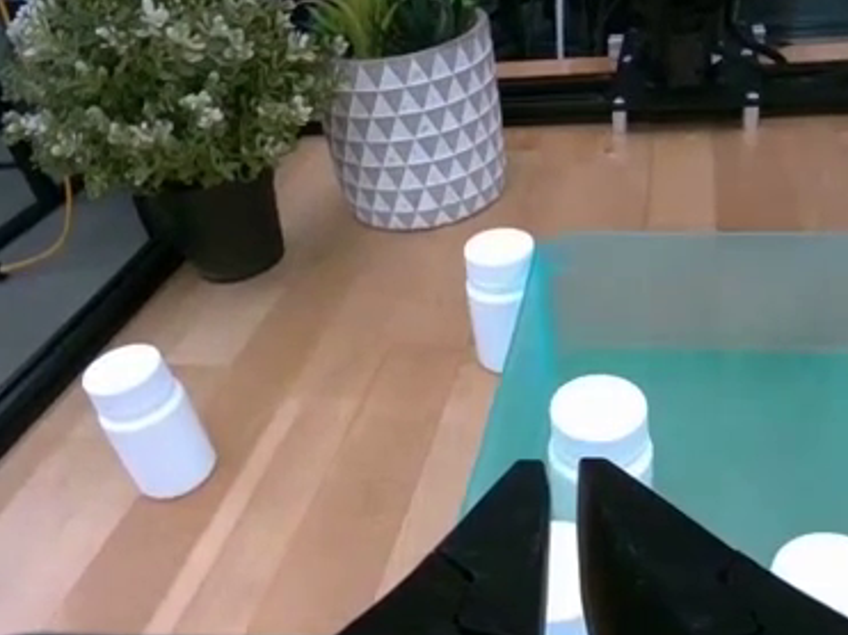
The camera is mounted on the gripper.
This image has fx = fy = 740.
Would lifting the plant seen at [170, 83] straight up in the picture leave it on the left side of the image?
yes
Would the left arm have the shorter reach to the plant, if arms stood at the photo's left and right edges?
yes
